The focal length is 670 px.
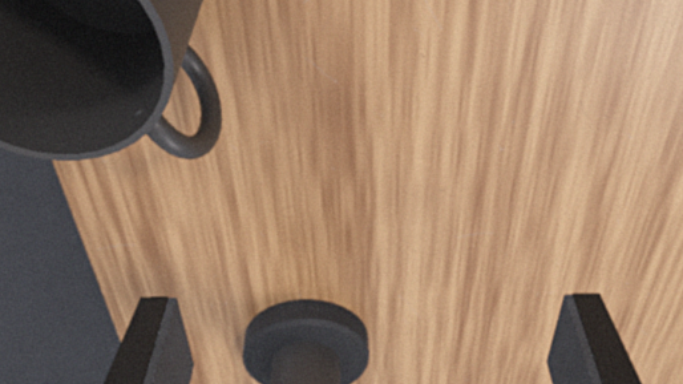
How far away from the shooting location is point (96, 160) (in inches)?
15.22

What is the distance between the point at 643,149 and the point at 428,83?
13.8 cm

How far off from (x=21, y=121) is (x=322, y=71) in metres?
0.147

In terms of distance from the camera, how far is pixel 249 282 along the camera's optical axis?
45.4 cm

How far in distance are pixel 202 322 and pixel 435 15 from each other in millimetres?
274

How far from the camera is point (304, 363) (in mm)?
450

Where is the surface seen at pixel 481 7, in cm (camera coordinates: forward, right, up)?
(32.8, 6.9, 9.1)

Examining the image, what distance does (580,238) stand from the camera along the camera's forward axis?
43.3 centimetres

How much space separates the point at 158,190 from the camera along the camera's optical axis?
40.2cm

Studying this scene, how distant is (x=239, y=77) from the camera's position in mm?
353

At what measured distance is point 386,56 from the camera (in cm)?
34.6

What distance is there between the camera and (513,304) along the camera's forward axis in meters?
0.474

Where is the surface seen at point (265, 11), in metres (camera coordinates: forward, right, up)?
(0.329, -0.037, 0.088)

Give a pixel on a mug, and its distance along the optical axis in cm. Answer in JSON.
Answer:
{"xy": [76, 44], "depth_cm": 31.4}
